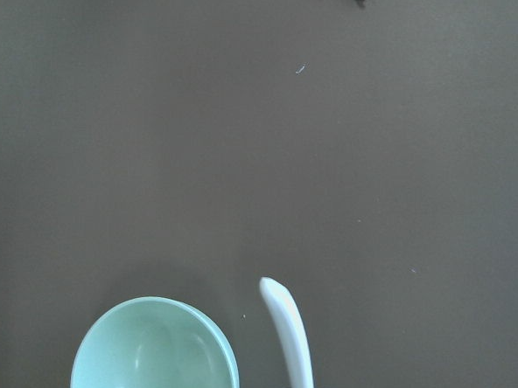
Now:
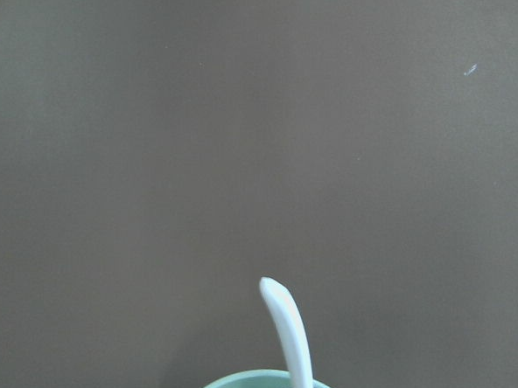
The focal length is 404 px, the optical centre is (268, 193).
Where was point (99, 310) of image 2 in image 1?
[45, 272]
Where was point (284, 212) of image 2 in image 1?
[174, 187]
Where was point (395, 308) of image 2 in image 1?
[252, 251]
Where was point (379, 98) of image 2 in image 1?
[239, 94]
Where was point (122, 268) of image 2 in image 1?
[59, 240]
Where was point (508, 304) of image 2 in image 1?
[327, 240]
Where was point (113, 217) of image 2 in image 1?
[50, 201]
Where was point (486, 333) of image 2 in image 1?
[311, 262]
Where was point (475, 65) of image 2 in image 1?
[304, 64]
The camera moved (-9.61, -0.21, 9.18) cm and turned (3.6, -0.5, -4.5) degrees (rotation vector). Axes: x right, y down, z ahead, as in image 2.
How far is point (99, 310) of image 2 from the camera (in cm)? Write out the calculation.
Same point in image 1: (45, 272)
Lens distortion: small
Without the rotation = (45, 272) rotated by (-3.6, 0.5, 4.5) degrees = (40, 280)
Shift in x = 40 - 99 = -59 px
Pixels from centre = 40 - 268 = -228 px
Depth = (focal length · move right - pixels from centre · move ahead) / shift = (404 · (-9.61) - (-228) · 9.18) / (-59) = (-3882.44 - (-2093.04)) / (-59) = -1789.4 / (-59) = 30.3 cm
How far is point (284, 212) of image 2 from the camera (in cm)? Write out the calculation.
Same point in image 1: (174, 187)
Lens distortion: small
Without the rotation = (174, 187) rotated by (-3.6, 0.5, 4.5) degrees = (177, 205)
Shift in x = 177 - 284 = -107 px
Pixels from centre = 177 - 268 = -91 px
Depth = (focal length · move right - pixels from centre · move ahead) / shift = (404 · (-9.61) - (-91) · 9.18) / (-107) = (-3882.44 - (-835.38)) / (-107) = -3047.06 / (-107) = 28.5 cm
